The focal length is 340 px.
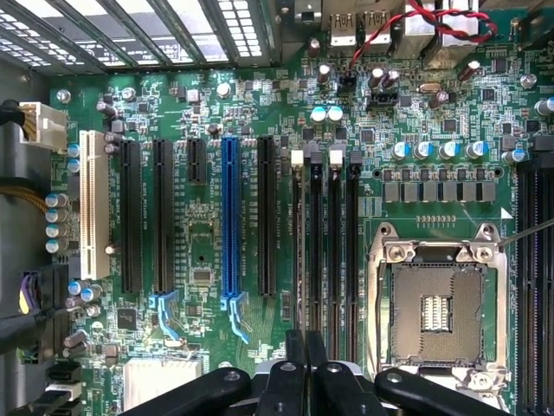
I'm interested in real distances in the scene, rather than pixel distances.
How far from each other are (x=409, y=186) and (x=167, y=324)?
16.3 centimetres

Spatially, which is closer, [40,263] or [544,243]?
[544,243]

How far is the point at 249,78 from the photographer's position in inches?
7.90

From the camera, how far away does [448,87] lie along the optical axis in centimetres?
19.1

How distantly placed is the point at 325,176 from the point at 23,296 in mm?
174

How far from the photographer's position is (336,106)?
19.7 centimetres

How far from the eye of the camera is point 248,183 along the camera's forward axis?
201 mm

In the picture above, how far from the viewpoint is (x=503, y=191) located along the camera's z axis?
0.189 m

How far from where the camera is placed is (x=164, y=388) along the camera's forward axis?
0.651ft

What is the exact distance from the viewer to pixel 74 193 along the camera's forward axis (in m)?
0.207

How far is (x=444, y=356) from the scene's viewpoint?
191 mm

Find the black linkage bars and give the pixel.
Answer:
(195, 391)

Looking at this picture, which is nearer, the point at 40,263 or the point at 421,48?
the point at 421,48

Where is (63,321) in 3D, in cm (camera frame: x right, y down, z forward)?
(-12.9, 6.6, 20.4)

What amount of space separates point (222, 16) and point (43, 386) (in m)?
0.232

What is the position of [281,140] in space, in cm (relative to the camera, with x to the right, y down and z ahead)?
(0.3, -4.2, 20.0)

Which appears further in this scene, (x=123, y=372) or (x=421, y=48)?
(x=123, y=372)

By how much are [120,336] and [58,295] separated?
0.145 feet
